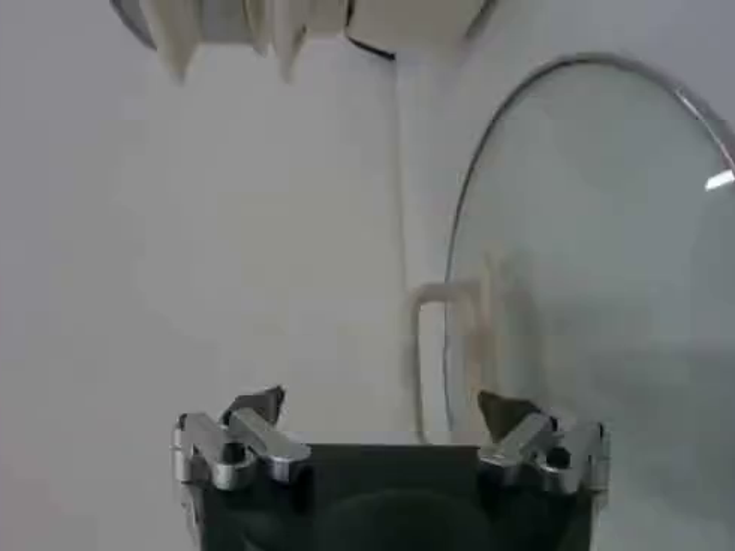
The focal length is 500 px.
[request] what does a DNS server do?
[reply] Translates domain names into IP addresses
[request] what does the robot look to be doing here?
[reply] Possibly reaching for a pale handle
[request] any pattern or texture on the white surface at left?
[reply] No, it looks plain and smooth with no visible pattern.
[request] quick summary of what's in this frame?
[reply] A two-fingered gripper faces a white surface with a pale handle and a clear glass piece with a shiny rounded rim, with some beige parts at the top.
[request] What's the range from the camera to the point at (x=630, y=300), in mm? Roughly is fine. Return JSON.
[reply] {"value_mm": 186}
